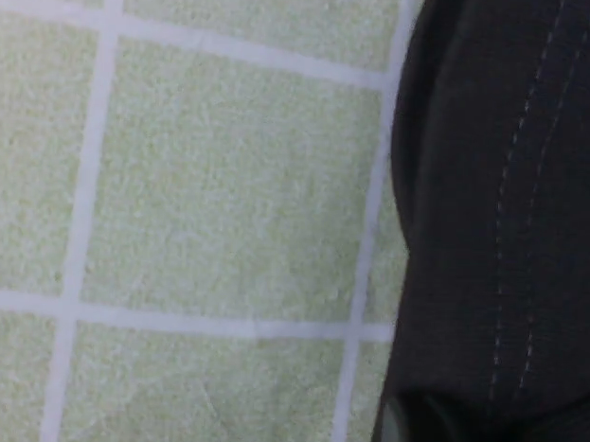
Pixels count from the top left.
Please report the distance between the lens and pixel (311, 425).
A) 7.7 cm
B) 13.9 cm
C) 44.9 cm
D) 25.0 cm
B
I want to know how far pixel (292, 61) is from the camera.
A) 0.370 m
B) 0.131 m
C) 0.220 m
B
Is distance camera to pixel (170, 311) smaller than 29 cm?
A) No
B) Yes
B
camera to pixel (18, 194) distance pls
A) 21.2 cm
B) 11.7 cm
B
